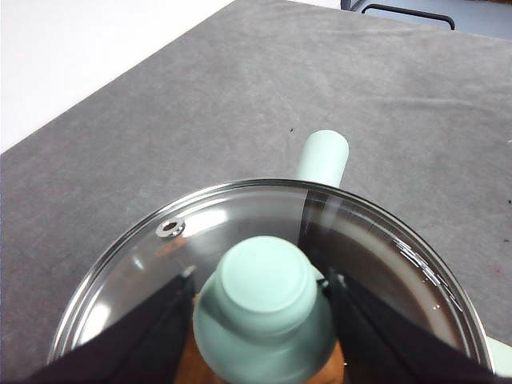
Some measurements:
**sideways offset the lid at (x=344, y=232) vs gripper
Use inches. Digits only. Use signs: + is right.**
1.5

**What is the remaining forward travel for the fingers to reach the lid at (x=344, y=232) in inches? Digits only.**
1.8

